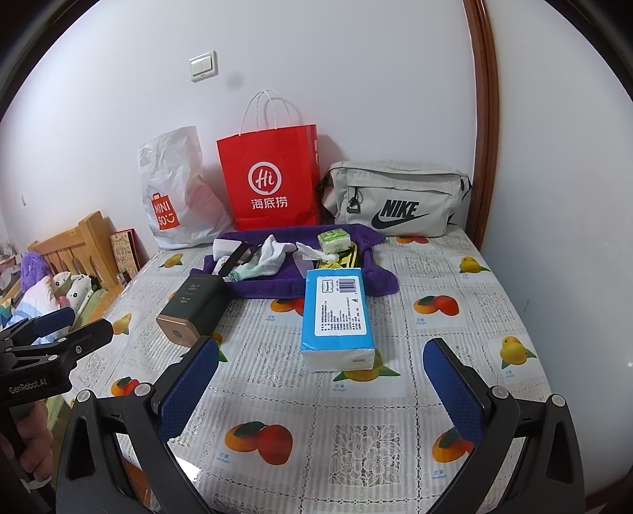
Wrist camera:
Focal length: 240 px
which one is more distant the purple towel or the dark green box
I'd go with the purple towel.
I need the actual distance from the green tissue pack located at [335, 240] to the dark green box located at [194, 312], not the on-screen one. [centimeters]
They're about 27.6 centimeters apart.
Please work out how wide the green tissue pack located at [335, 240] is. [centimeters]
About 5.8 centimeters, judging by the image.
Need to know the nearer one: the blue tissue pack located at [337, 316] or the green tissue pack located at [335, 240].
The blue tissue pack, I think.
